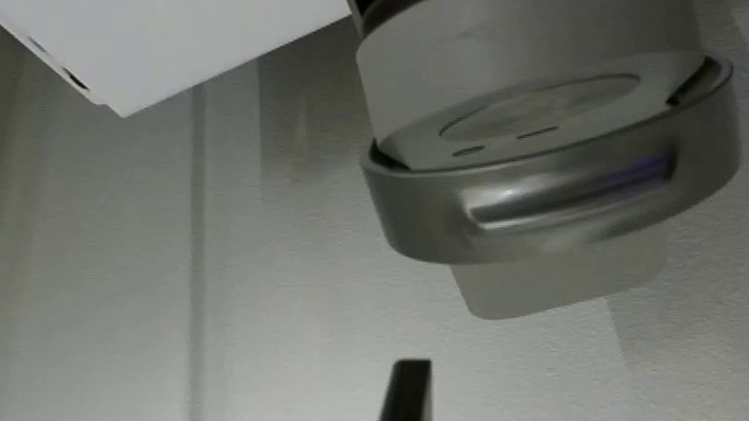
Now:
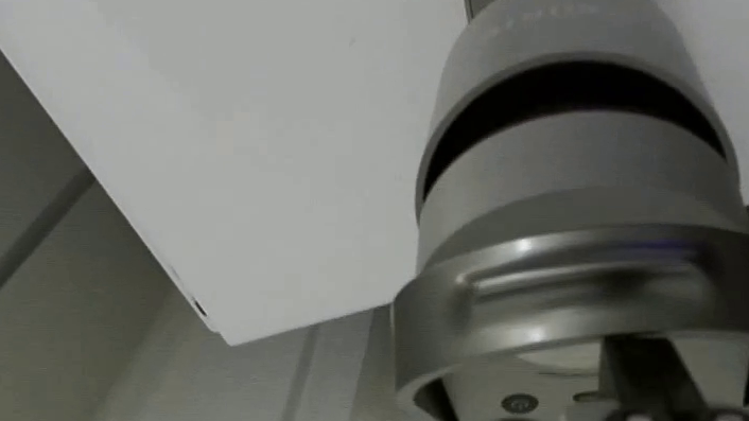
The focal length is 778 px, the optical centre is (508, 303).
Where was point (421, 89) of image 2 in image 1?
out of view
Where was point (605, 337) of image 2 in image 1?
moved
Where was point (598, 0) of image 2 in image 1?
out of view
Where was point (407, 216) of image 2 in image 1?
out of view
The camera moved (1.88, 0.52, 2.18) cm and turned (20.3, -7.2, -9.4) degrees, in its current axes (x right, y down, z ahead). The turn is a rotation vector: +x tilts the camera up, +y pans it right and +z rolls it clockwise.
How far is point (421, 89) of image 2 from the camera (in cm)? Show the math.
In image 1: out of view, so can't triangulate
Depth by eye ≈ 54.5 cm
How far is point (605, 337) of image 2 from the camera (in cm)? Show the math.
In image 1: it moved, so can't triangulate
Depth by eye ≈ 16.3 cm
